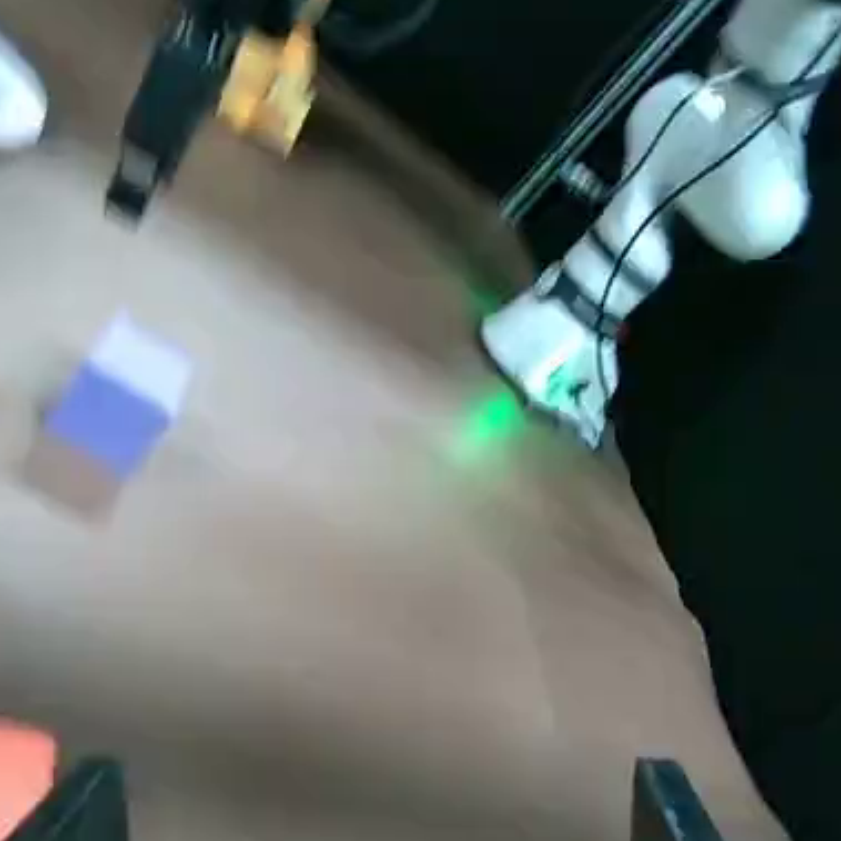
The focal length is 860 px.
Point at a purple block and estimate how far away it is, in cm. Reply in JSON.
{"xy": [98, 416], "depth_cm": 51.5}
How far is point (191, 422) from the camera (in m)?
0.628
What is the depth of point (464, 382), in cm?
102.2
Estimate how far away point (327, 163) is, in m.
1.197
